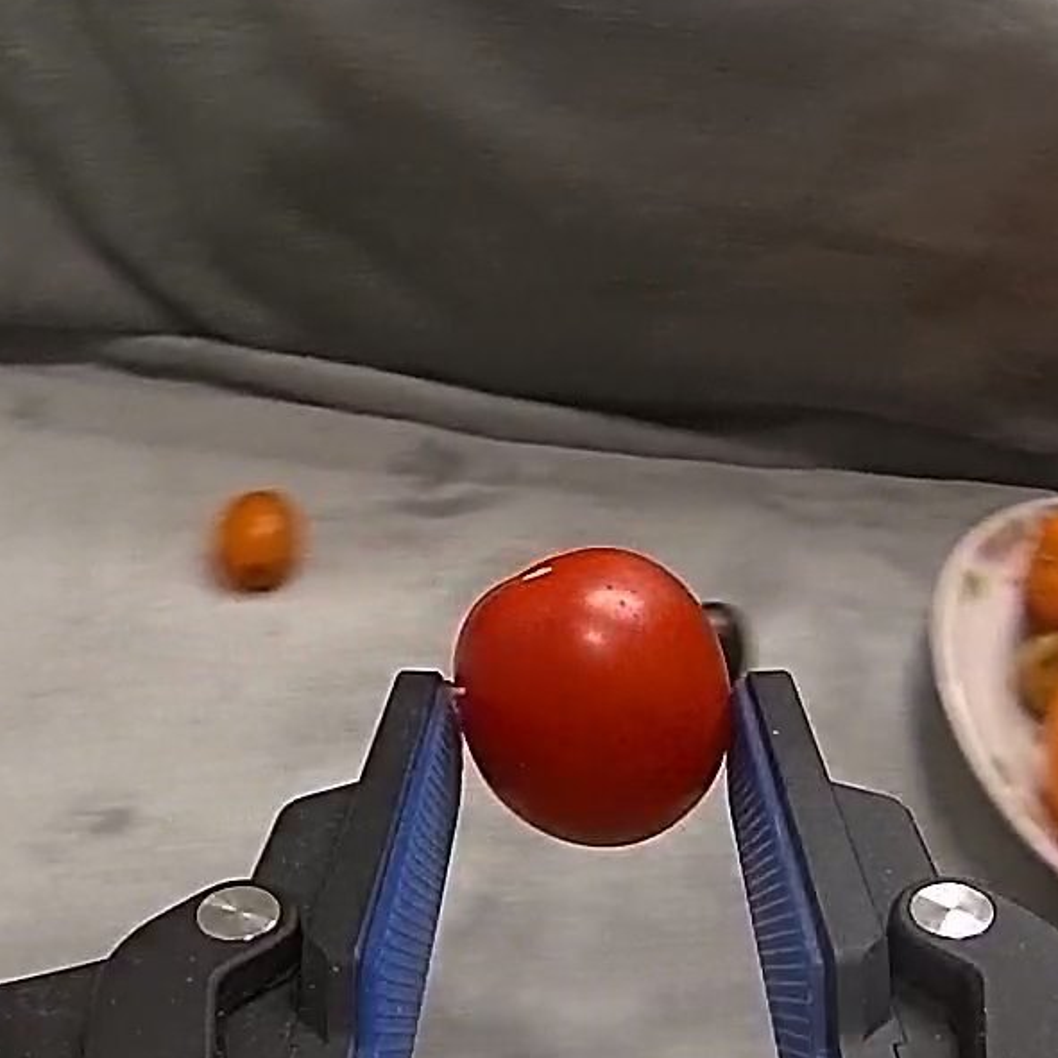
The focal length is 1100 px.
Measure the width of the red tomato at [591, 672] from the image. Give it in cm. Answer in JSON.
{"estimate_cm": 2.9}
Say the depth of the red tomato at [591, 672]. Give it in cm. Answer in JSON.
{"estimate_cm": 10.9}
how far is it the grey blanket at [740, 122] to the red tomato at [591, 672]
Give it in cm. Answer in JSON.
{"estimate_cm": 22.8}
